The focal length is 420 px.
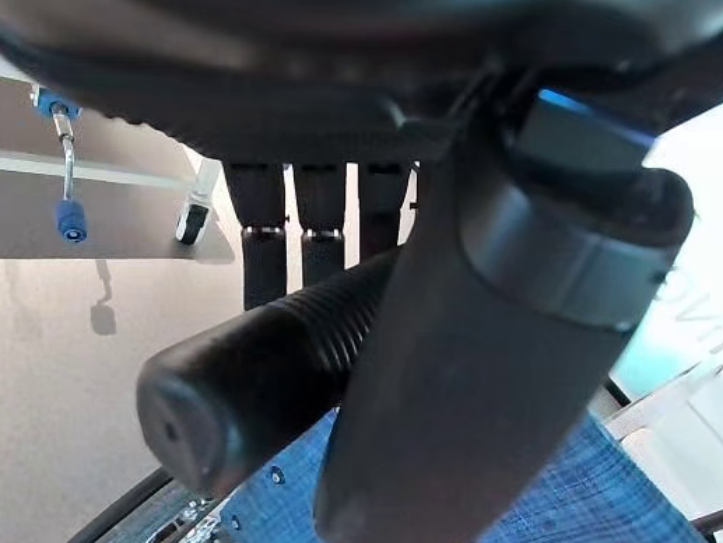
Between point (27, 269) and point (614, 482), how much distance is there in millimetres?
665

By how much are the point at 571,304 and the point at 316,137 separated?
0.133ft

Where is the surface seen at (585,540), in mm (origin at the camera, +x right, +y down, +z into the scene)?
(98, 118, 180)

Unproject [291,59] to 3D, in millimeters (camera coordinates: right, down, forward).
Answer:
(-8, -23, 48)

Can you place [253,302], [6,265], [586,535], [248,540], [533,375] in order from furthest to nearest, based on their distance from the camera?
[6,265] > [248,540] > [586,535] > [253,302] > [533,375]

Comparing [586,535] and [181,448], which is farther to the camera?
[586,535]

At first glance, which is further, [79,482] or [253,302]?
[79,482]

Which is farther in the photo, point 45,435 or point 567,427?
point 45,435

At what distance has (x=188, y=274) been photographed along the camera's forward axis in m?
0.693

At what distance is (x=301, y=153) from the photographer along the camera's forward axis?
72mm

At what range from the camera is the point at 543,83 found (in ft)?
0.164

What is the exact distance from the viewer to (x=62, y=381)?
0.480 metres

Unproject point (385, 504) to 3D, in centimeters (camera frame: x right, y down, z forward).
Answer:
(0.4, 3.7, 6.5)

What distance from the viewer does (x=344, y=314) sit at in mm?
83

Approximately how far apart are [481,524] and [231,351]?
49mm

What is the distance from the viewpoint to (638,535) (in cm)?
16.5

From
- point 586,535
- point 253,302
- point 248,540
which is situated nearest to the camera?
point 253,302

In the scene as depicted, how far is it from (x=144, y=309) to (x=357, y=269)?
0.596m

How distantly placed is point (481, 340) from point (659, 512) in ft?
0.577

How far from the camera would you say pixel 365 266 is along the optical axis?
0.319ft

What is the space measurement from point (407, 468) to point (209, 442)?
0.098ft

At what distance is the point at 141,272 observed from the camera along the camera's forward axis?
2.113ft

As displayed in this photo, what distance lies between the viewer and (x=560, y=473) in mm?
179
